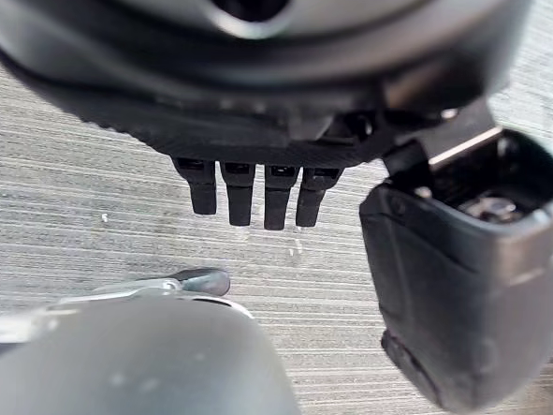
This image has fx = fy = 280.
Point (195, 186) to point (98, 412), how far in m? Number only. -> 0.111
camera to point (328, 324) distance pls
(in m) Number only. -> 0.649
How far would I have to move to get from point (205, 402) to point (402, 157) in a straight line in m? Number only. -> 0.111
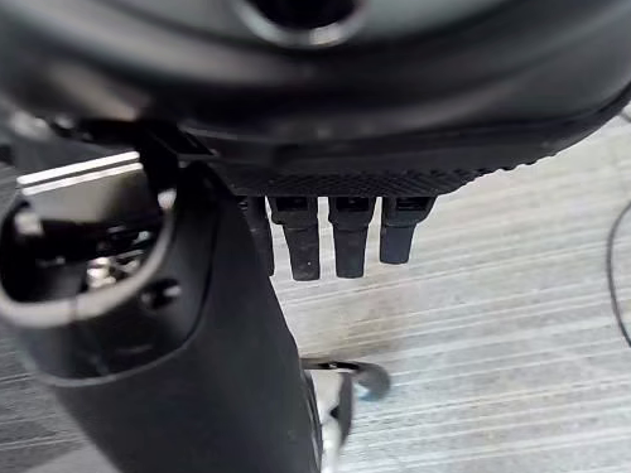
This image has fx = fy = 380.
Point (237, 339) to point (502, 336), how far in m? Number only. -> 0.624
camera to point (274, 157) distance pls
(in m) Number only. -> 0.064
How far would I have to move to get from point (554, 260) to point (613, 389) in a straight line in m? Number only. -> 0.201
